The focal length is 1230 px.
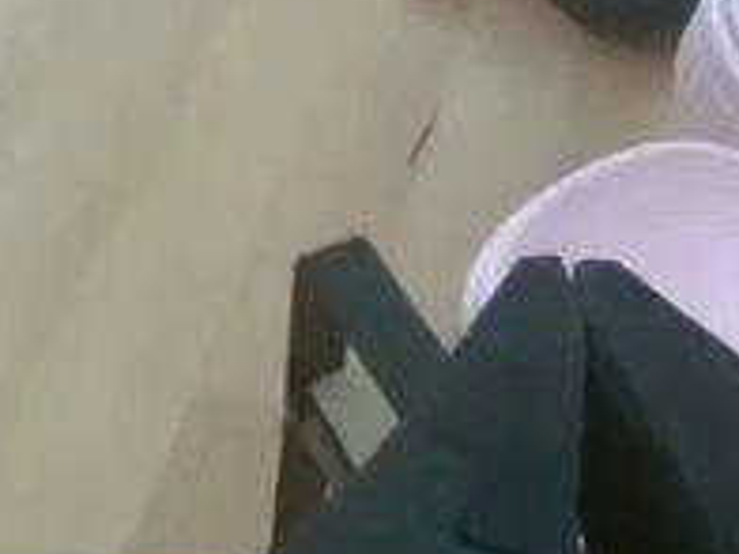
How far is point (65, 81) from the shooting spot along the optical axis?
45.6 centimetres

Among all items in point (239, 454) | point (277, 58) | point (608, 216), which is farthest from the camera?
point (277, 58)

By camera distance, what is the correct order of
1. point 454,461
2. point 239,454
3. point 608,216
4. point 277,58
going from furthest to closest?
point 277,58 > point 239,454 > point 608,216 > point 454,461

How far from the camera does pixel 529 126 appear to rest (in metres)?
0.47

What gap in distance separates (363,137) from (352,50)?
48mm

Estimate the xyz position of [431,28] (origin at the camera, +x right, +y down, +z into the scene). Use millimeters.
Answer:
(26, -102, 495)

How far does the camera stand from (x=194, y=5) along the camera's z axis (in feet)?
1.61

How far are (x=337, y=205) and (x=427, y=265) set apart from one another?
1.57 inches

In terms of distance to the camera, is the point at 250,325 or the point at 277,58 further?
the point at 277,58

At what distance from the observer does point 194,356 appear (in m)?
0.39

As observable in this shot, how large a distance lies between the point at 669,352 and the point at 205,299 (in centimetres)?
32.5

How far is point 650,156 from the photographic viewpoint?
0.657ft

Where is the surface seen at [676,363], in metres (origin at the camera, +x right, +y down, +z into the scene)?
(0.021, 0.006, 0.083)

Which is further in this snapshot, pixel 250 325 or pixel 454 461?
pixel 250 325

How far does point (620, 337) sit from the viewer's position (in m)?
0.09

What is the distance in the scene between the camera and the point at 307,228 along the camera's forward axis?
425 millimetres

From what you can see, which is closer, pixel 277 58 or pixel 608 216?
pixel 608 216

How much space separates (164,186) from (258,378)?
8.5cm

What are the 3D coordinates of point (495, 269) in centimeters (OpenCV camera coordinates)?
(2.0, -0.1, 18.7)

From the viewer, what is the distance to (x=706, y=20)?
0.760 ft

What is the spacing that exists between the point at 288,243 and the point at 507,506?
35.6 cm

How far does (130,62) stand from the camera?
1.532 feet
